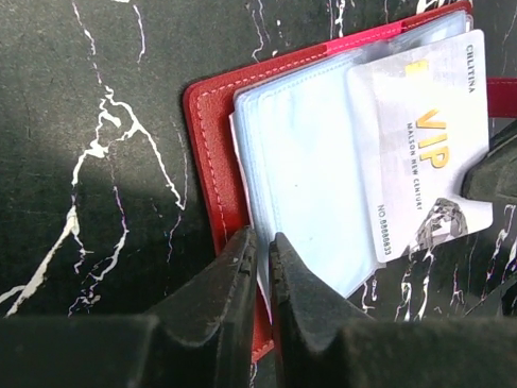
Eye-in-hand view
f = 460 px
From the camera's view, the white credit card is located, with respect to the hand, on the right.
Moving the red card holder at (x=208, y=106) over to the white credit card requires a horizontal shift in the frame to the right.
